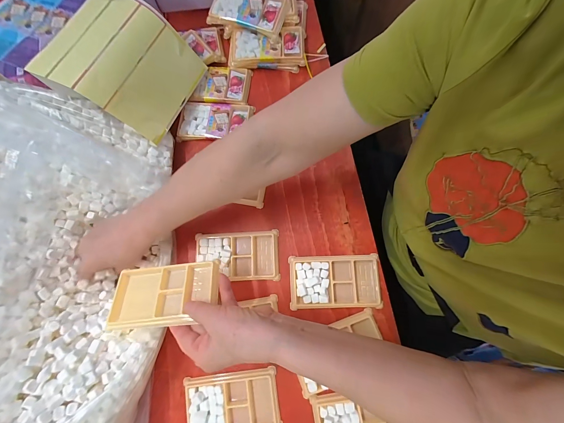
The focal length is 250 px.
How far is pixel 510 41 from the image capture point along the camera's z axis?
15.0 cm

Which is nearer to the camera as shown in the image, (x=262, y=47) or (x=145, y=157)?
(x=145, y=157)

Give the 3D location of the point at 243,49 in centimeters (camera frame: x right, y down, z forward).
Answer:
(-7.2, -29.9, 46.5)

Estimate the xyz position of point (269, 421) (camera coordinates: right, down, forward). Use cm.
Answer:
(-1.7, 30.1, 36.2)

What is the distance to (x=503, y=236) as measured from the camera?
0.228 m

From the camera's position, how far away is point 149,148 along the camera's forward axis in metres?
0.408

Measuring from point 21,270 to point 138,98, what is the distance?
29.0 cm

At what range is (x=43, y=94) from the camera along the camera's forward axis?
38.2cm

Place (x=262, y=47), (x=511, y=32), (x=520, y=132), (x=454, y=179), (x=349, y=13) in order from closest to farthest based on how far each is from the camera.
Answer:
1. (x=511, y=32)
2. (x=520, y=132)
3. (x=454, y=179)
4. (x=262, y=47)
5. (x=349, y=13)

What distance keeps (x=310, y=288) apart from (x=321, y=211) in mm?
126

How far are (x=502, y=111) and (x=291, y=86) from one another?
36.7cm

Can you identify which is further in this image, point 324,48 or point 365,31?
point 365,31

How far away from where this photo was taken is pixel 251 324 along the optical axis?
0.834 ft

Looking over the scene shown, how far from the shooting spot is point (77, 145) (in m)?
0.368

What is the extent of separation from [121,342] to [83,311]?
0.285ft

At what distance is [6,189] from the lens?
32.1 centimetres

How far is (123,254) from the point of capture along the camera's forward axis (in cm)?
36.3

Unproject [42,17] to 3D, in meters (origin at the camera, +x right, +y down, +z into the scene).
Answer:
(-0.361, -0.292, 0.380)

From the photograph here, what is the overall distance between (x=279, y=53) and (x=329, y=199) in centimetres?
28.1

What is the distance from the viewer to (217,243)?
41.3cm

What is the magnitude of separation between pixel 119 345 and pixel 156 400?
116 mm

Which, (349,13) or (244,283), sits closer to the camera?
(244,283)

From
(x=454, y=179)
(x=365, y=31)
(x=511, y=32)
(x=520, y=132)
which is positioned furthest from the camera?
(x=365, y=31)
